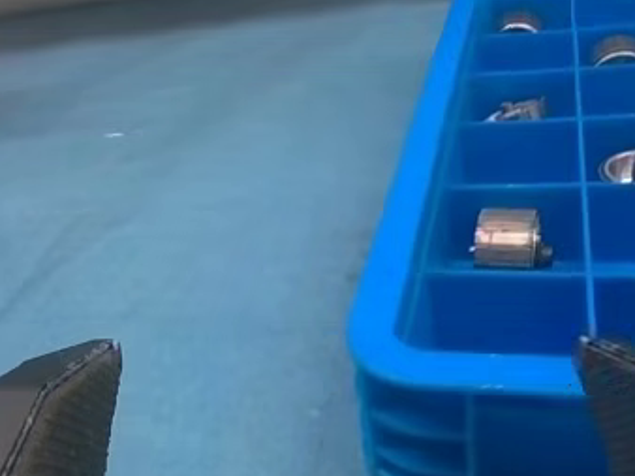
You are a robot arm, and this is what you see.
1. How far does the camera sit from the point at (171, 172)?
approximately 0.452 m
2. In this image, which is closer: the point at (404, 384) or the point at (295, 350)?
the point at (404, 384)
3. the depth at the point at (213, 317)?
approximately 0.317 m
